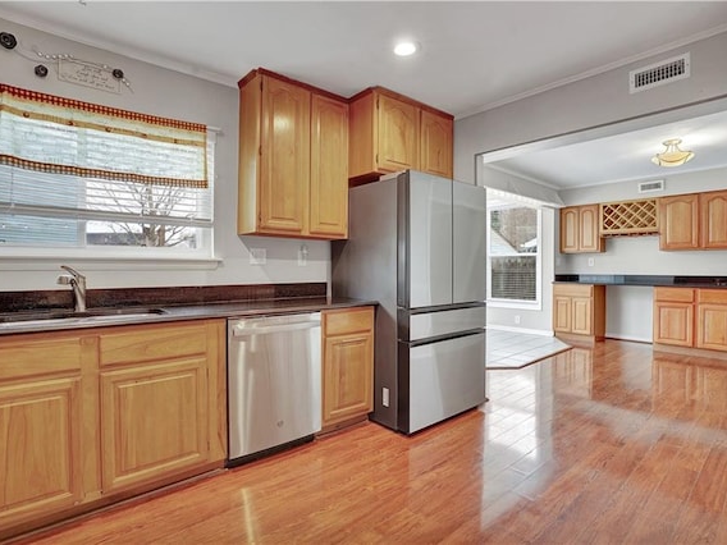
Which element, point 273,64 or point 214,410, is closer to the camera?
point 214,410

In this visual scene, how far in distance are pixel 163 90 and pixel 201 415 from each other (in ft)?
6.69

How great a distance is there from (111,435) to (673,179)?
7.03 metres

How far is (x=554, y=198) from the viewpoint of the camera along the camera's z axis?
6.47 m

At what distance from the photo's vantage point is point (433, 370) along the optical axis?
289cm

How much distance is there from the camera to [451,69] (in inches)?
106

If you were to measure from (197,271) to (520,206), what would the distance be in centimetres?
565

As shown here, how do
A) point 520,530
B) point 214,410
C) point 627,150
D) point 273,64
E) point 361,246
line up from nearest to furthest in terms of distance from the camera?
point 520,530 < point 214,410 < point 273,64 < point 361,246 < point 627,150

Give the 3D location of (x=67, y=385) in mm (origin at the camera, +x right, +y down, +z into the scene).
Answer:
(-1304, 499, 1756)

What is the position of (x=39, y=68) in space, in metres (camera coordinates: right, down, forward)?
(-1.77, -1.11, 2.18)

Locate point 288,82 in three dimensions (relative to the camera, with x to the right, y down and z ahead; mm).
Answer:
(-523, -1324, 2794)

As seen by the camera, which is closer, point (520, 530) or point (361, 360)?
point (520, 530)

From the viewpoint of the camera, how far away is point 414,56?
254cm

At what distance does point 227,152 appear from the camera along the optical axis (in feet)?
9.37

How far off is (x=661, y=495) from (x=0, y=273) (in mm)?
3564

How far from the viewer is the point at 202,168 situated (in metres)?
2.71

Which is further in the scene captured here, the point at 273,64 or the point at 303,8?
the point at 273,64

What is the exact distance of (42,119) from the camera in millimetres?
2171

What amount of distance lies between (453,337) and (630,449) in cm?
129

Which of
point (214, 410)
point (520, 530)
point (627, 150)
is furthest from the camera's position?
point (627, 150)

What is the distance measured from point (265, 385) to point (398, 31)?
2.18 meters

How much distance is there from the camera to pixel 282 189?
109 inches

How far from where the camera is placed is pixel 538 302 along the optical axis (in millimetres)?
6648
